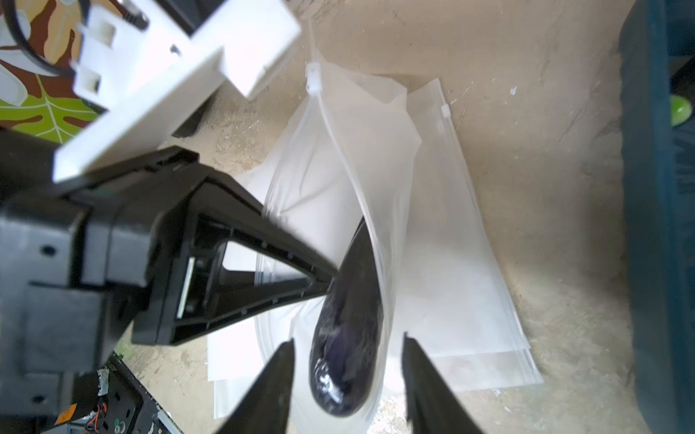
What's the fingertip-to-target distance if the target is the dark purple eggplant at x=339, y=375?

1.7 cm

